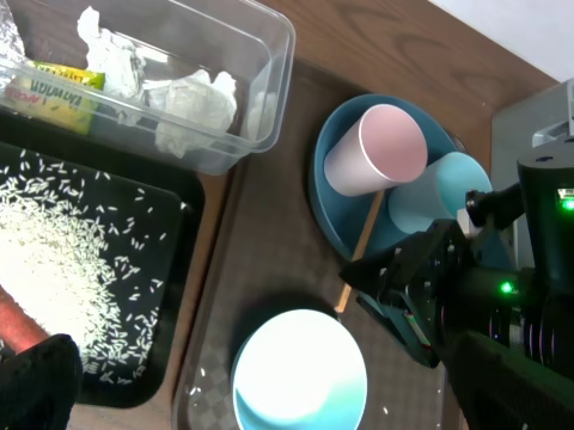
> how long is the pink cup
0.097 meters.
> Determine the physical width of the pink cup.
0.069 meters.
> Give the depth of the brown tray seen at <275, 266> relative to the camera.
0.377 meters.
